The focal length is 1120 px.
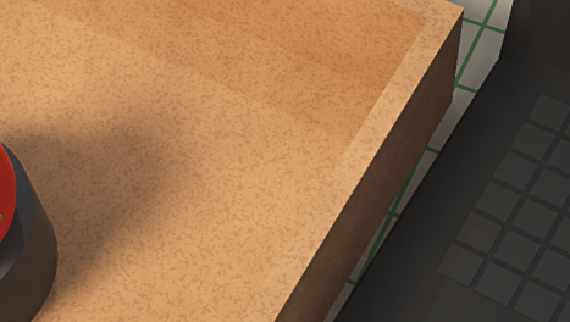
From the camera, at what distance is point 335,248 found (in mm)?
472

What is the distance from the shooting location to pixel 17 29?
60.5 centimetres

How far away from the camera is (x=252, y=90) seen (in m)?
0.58

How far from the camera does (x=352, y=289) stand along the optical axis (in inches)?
20.39

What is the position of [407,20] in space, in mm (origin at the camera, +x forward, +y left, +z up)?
(513, -56, 64)

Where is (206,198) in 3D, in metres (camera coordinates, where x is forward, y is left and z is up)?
(0.544, 0.038, -0.018)

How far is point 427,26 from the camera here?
501mm

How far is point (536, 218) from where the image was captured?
517mm

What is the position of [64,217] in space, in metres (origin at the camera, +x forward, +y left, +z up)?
(0.543, 0.108, -0.028)

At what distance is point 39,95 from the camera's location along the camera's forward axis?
1.908 ft

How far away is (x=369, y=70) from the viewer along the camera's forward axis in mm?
562

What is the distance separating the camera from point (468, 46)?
586mm
